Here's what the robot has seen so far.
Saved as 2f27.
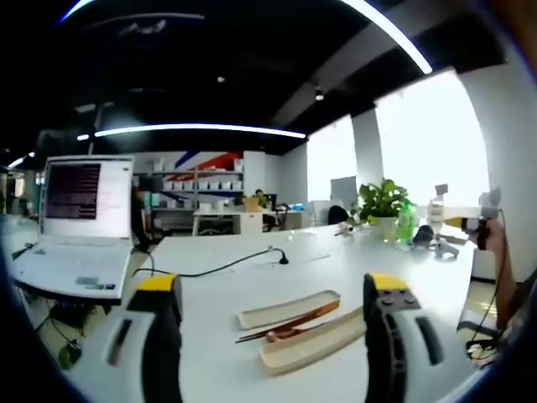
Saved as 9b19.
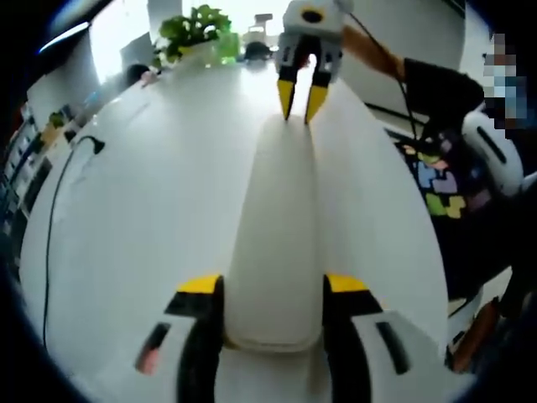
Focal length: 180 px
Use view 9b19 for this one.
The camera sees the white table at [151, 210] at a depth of 0.16m.
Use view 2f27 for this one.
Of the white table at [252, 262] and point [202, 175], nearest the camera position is the white table at [252, 262].
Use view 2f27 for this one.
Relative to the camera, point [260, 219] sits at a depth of 3.04m.
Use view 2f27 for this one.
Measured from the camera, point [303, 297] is 0.37m away.
